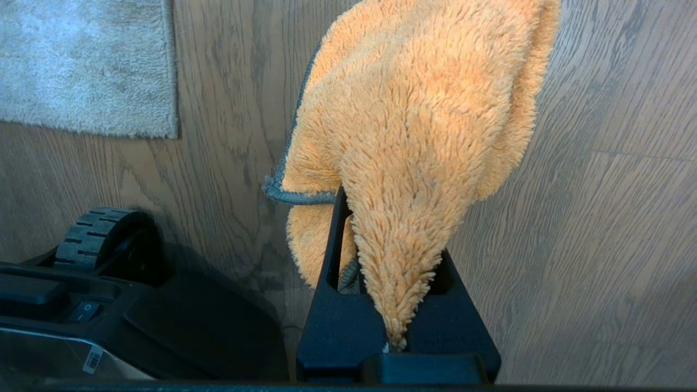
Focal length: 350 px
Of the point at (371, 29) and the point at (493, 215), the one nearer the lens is the point at (371, 29).
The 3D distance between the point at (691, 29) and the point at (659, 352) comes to 51.5 centimeters.
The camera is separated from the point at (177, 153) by 47.9 centimeters.
